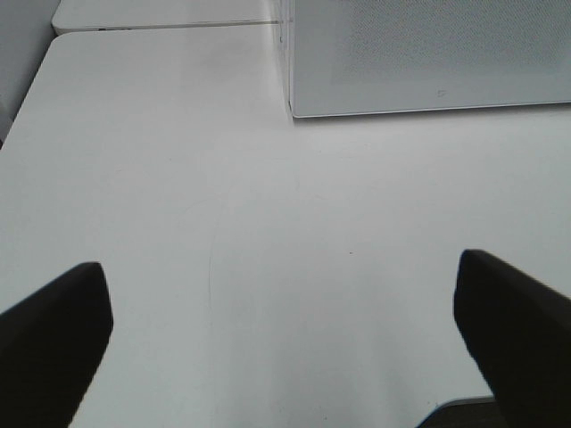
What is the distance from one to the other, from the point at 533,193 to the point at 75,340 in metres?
0.498

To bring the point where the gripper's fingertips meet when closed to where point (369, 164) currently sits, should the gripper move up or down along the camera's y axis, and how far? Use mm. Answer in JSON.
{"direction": "up", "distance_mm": 67}

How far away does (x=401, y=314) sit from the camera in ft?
1.293

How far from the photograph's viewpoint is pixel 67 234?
0.454m

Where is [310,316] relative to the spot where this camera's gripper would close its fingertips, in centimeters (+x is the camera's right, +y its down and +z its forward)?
(2.4, 7.7, 27.3)

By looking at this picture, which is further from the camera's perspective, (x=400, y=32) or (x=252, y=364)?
(x=400, y=32)

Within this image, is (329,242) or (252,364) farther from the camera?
(329,242)

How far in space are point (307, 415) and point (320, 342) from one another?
0.058m

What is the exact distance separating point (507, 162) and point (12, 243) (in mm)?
542

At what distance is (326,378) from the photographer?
35.9 centimetres

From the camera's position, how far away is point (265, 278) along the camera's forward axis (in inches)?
16.47

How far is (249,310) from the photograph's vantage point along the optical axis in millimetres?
397

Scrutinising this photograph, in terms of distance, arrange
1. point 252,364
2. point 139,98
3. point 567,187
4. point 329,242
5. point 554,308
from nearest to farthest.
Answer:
point 554,308, point 252,364, point 329,242, point 567,187, point 139,98

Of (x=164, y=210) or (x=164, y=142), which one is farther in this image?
(x=164, y=142)

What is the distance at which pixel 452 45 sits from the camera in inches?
19.18

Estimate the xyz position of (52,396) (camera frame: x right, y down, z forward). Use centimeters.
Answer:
(-4.8, 4.2, 9.2)

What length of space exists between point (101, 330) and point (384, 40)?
0.441m

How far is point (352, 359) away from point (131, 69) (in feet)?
1.666

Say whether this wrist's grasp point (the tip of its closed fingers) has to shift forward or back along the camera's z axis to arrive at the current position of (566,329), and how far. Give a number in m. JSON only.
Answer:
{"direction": "back", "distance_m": 0.039}

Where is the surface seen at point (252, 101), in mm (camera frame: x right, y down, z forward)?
(-42, -126, 597)

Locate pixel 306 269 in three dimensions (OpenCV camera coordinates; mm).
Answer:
(22, 73, 424)

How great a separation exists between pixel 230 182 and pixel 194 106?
0.489 ft

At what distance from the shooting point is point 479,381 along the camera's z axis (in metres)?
0.356

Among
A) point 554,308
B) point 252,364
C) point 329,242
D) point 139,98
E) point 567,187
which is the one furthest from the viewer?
point 139,98

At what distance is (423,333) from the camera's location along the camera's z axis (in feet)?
1.256

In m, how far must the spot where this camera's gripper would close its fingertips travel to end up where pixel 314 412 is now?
0.261

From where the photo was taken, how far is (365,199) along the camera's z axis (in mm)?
481
